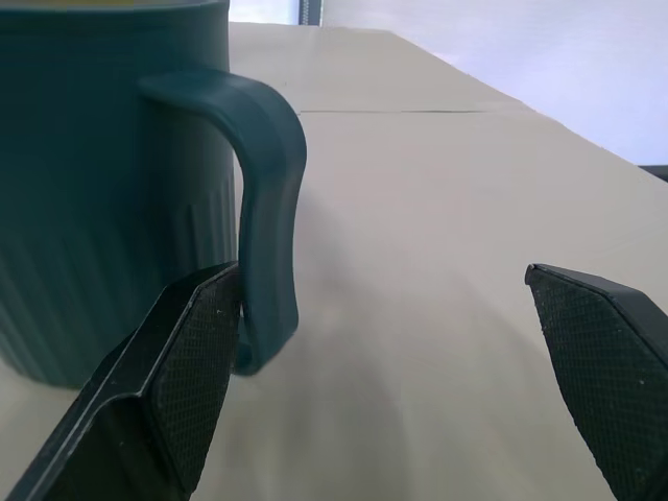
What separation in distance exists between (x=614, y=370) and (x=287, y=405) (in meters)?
0.08

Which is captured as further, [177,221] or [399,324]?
[399,324]

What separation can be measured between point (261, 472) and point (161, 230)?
0.07m

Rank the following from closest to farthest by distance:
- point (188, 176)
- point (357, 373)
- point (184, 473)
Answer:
point (184, 473)
point (188, 176)
point (357, 373)

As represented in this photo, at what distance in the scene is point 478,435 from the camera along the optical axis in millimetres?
116

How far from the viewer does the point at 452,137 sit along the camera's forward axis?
0.32 m

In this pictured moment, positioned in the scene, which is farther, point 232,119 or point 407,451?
point 407,451

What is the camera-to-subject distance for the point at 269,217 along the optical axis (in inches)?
3.25

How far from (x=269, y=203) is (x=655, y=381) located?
69 mm

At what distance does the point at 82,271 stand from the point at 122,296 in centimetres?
1.1

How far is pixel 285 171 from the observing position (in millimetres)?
78

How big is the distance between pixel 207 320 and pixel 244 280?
0.02m

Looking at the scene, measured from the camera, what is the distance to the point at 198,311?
71 mm

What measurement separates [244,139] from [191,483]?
58 millimetres

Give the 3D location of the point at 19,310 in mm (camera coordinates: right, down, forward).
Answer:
(-75, 15, 99)

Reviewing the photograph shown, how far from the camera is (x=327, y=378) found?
0.13 m

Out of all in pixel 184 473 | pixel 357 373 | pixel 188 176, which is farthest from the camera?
pixel 357 373

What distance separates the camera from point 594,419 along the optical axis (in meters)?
0.07

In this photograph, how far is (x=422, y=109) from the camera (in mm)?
361

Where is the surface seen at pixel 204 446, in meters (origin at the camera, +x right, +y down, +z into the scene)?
(-0.021, 0.034, 0.070)

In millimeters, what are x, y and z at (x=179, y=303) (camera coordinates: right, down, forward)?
(-26, 9, 70)

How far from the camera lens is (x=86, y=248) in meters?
0.09

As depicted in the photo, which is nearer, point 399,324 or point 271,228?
point 271,228
